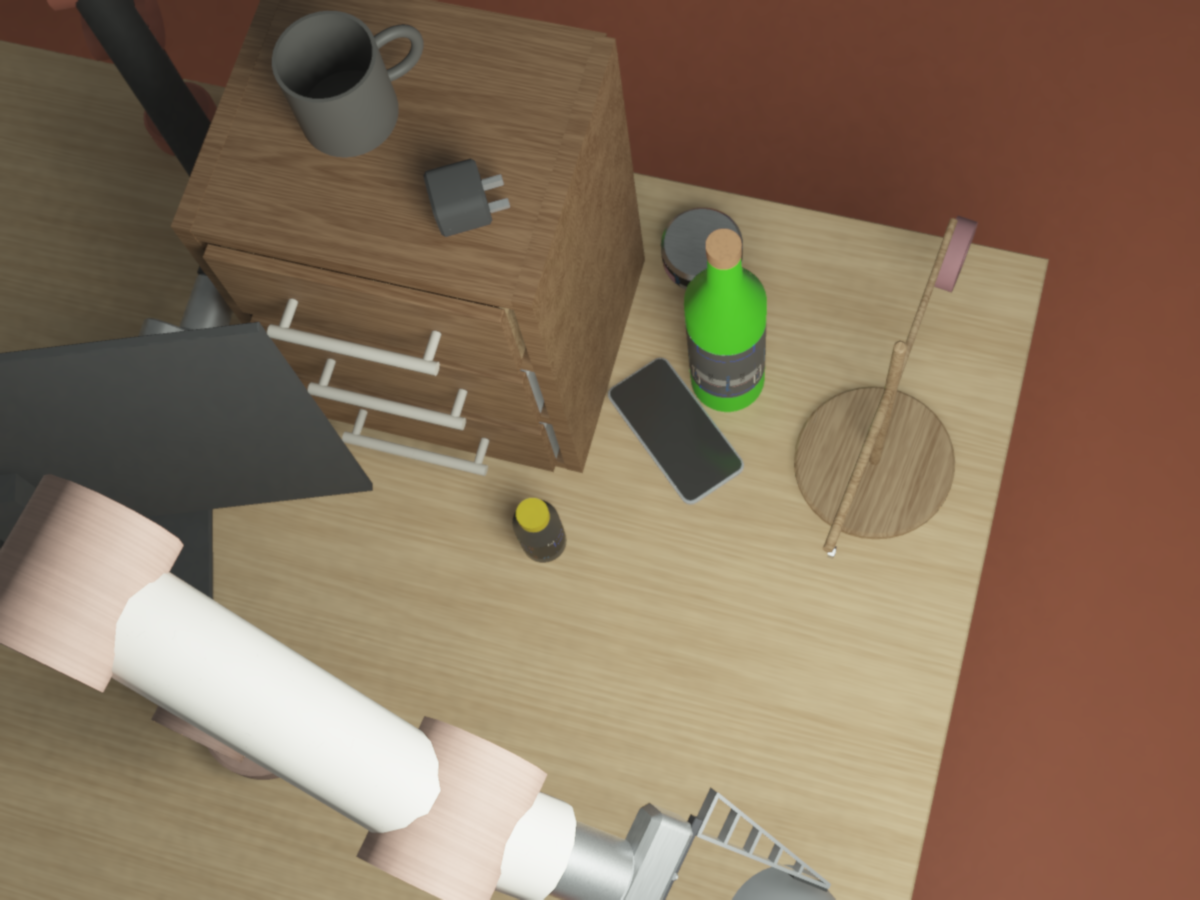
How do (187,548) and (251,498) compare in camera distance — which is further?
(187,548)

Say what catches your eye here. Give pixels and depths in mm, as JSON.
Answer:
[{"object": "plug", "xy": [461, 197], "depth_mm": 1223}, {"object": "bottle", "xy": [539, 530], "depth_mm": 1514}]

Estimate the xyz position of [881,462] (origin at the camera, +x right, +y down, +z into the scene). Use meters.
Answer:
(0.277, 0.012, 1.579)

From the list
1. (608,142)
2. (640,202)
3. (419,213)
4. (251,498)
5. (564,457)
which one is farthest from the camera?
(640,202)

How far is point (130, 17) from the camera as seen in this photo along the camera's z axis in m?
1.503

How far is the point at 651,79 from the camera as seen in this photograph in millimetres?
2718

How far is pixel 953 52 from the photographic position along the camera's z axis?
2.685 m

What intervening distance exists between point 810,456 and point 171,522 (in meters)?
0.648

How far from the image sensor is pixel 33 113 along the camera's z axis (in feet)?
5.960

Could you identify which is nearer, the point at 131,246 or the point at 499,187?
the point at 499,187

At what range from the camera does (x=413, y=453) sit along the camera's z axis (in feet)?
5.103

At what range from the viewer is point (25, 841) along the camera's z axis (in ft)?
5.059

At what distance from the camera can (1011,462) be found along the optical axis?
2441 mm

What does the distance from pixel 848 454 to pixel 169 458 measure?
2.132 ft

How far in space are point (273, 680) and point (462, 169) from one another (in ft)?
1.542

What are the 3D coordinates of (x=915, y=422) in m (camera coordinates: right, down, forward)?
(0.313, -0.027, 1.590)

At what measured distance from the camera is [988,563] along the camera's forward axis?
239.3cm

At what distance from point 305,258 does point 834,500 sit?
1.925 feet
